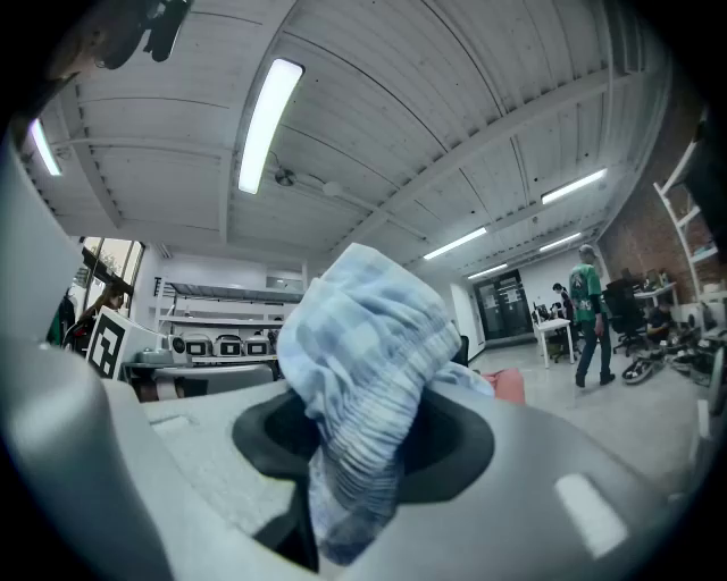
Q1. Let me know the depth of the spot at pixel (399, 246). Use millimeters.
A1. The camera is 3601 millimeters from the spot at pixel (399, 246).

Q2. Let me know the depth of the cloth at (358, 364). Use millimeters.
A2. The camera is 71 millimeters from the cloth at (358, 364).

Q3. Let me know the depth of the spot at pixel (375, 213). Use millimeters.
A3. The camera is 2419 millimeters from the spot at pixel (375, 213).

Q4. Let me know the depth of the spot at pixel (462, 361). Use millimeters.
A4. The camera is 1788 millimeters from the spot at pixel (462, 361).

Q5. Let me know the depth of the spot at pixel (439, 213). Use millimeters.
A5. The camera is 2604 millimeters from the spot at pixel (439, 213).

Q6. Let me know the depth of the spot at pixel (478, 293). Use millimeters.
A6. The camera is 5003 millimeters from the spot at pixel (478, 293).

